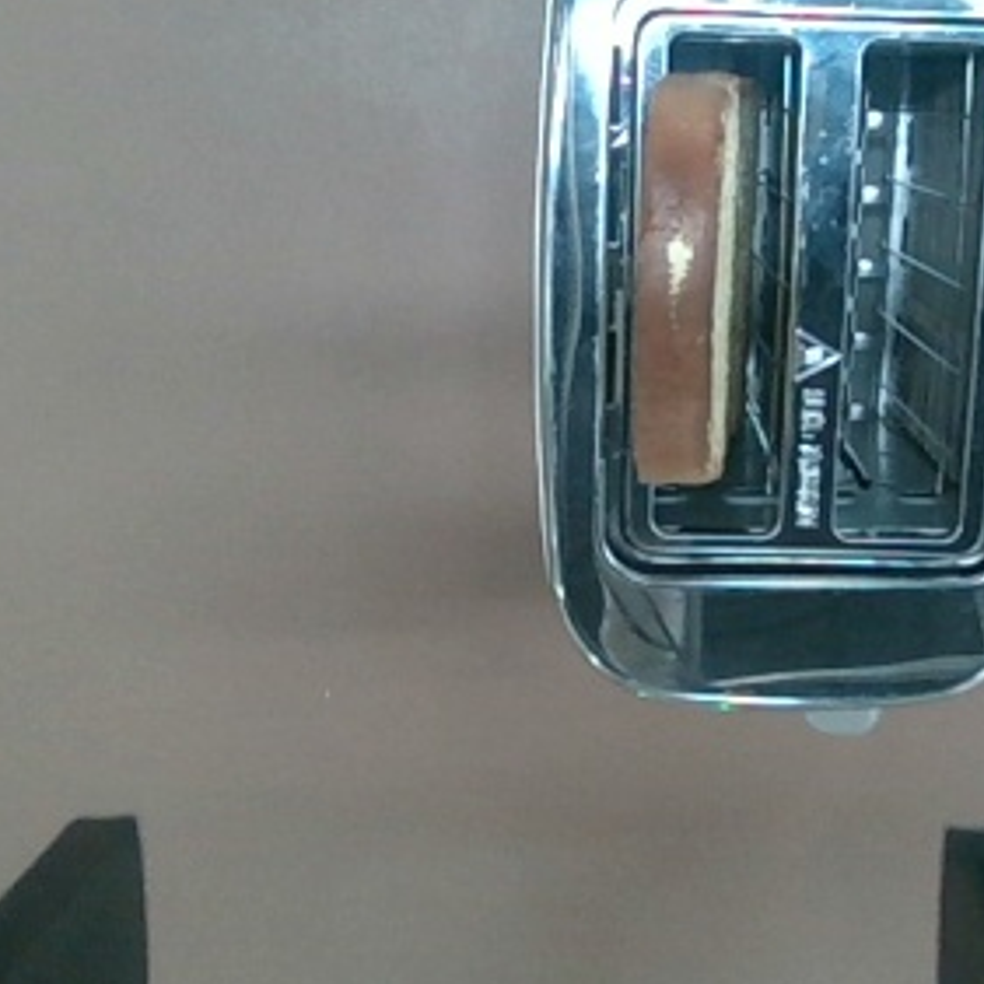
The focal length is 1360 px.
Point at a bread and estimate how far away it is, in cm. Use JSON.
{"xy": [702, 274], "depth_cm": 34.6}
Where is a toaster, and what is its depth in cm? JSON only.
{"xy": [824, 257], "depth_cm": 37.2}
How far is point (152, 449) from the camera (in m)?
0.563
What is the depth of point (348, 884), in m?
0.601
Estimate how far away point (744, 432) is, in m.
0.391
